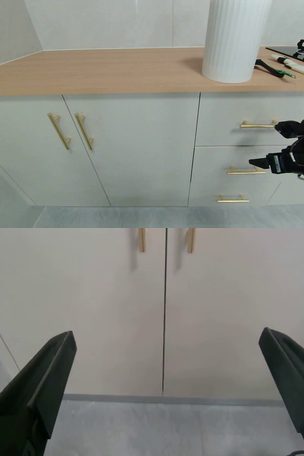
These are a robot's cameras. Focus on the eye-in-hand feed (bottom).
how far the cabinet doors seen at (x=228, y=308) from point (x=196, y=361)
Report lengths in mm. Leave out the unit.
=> 164
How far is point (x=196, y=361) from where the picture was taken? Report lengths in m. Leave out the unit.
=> 0.607
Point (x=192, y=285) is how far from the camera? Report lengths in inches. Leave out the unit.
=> 18.3
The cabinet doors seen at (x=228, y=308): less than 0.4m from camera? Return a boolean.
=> False
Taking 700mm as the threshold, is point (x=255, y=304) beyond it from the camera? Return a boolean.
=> False
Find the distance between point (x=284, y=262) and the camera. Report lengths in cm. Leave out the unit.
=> 42.7
